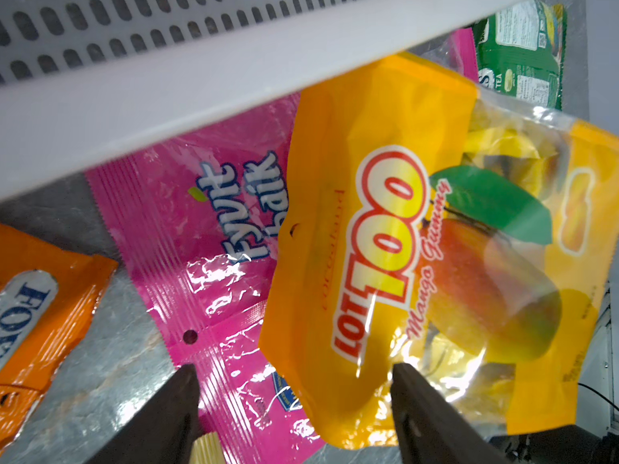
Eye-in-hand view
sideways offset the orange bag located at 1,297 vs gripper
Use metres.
Left: 0.109 metres.
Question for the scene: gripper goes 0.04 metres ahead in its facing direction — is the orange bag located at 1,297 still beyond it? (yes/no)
No.
